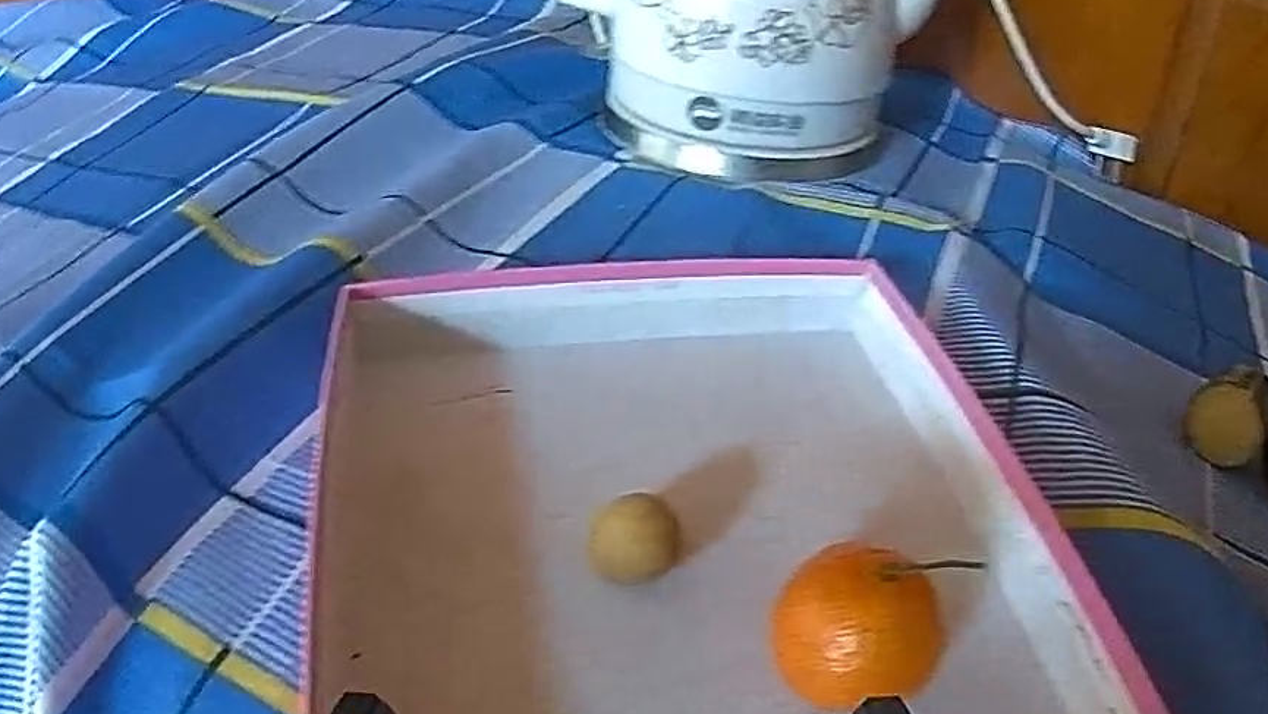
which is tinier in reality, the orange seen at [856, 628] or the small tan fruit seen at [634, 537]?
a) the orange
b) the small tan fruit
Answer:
b
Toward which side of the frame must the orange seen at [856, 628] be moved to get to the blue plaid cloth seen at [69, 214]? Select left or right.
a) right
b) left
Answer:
b
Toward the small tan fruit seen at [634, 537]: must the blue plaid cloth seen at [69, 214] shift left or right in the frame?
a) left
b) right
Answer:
b
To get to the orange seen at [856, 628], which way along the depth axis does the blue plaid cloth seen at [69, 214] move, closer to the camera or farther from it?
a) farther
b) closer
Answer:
b
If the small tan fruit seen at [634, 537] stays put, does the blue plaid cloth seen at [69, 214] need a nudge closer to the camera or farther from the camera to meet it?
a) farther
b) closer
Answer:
b
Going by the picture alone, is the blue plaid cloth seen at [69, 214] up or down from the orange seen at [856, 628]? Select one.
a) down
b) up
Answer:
b
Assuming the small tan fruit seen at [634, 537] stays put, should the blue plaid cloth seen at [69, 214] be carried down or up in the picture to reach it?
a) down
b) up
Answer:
a
